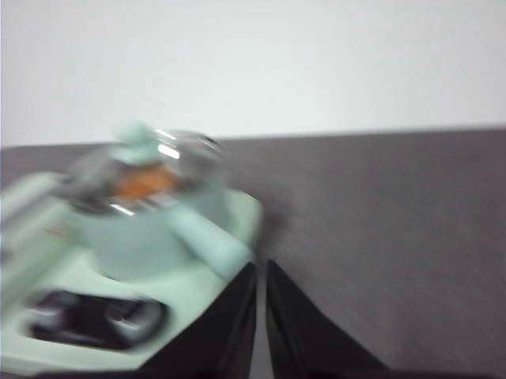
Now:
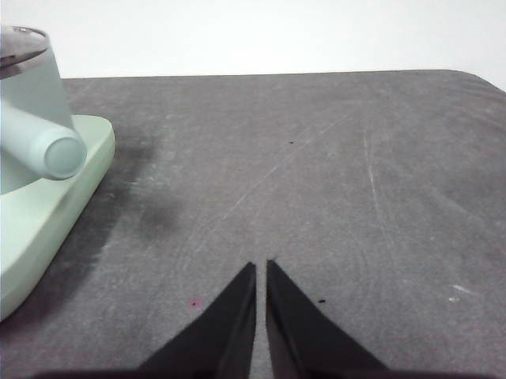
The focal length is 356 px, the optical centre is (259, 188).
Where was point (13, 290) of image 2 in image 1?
hidden
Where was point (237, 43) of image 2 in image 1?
[362, 102]
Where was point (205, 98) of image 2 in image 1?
[331, 158]
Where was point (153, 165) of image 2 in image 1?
[287, 233]
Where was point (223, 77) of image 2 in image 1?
[346, 133]
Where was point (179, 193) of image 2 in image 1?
[312, 265]
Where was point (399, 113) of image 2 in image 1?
out of view
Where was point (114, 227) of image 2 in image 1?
[259, 296]
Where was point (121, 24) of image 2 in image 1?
[257, 92]
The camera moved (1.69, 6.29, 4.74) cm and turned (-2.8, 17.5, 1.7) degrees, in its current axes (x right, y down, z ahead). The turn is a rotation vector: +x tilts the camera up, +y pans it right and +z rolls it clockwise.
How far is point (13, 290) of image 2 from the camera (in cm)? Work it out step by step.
Same point in image 1: hidden, so can't triangulate
Estimated depth ≈ 21.0 cm
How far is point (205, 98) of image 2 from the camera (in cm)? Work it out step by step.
Same point in image 1: (331, 158)
Lens distortion: small
Without the rotation = (331, 158) rotated by (2.8, -17.5, -1.7) degrees = (220, 140)
Shift in y = 140 − 98 = 42 px
Pixels from centre = 140 − 188 = -48 px
Depth = (focal length × move down − pixels from centre × move ahead) / shift = (356 × 6.29 − (-48) × 4.74) / 42 = (2239.24 − (-227.52)) / 42 = 2466.76 / 42 = 58.7 cm
